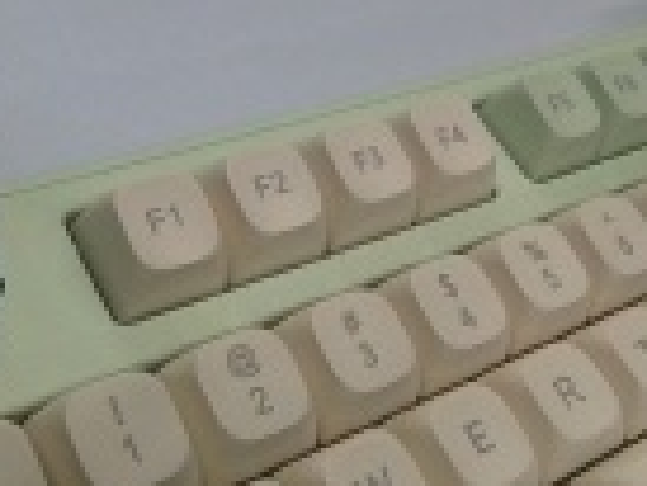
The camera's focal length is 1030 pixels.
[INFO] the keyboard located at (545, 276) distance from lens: 16.8 centimeters
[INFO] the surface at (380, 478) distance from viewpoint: 13.9 centimeters
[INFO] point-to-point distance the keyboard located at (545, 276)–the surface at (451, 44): 11.0 centimeters
